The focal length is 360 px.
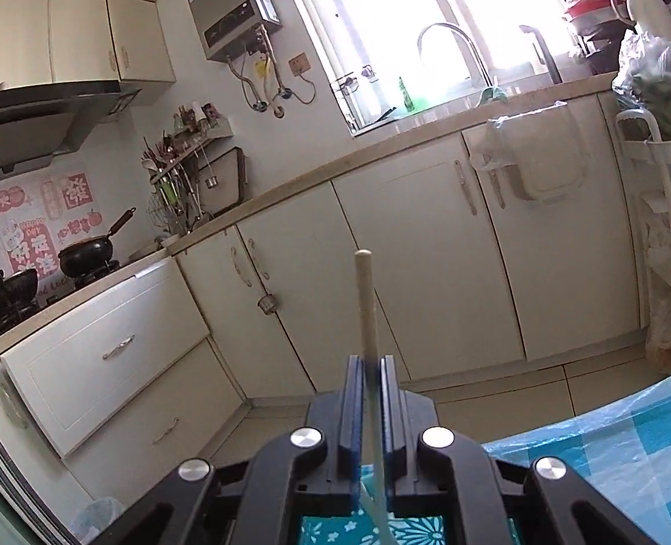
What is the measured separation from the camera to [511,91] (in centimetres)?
113.1

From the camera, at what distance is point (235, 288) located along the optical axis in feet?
3.970

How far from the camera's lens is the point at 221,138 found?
1613 mm

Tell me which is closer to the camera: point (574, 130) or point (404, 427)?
point (404, 427)

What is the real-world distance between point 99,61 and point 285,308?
4.763ft

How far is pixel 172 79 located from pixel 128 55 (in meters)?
0.309

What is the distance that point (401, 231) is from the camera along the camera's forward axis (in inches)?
36.23

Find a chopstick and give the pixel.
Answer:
[366, 311]

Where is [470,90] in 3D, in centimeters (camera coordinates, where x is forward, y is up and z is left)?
(121.0, 72.0, -51.1)

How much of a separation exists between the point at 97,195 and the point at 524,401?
2034 mm

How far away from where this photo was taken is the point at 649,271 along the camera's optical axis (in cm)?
61.9

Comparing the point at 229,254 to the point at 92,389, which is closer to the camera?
the point at 92,389

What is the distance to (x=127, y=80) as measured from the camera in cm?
133.3

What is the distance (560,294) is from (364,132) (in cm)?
98.9

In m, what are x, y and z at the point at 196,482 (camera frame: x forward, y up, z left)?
(0.062, -0.043, 0.030)

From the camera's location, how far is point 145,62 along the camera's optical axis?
1.434 m

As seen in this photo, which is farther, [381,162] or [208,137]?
[208,137]

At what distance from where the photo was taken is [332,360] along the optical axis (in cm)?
116.9
